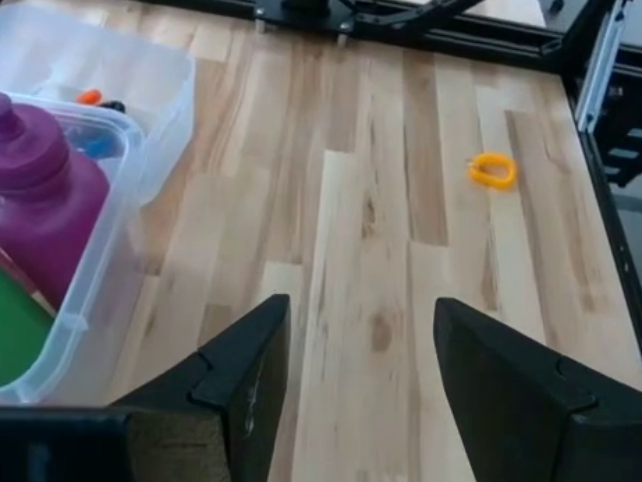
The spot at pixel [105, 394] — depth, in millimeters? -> 338 mm
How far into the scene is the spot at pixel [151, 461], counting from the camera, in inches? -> 1.5 in
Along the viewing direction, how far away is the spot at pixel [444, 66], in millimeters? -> 595 mm
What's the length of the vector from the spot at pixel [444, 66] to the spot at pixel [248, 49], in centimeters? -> 25.6 cm
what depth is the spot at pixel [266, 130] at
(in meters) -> 0.496 m
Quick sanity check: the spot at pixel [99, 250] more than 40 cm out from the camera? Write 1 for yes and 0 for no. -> 0
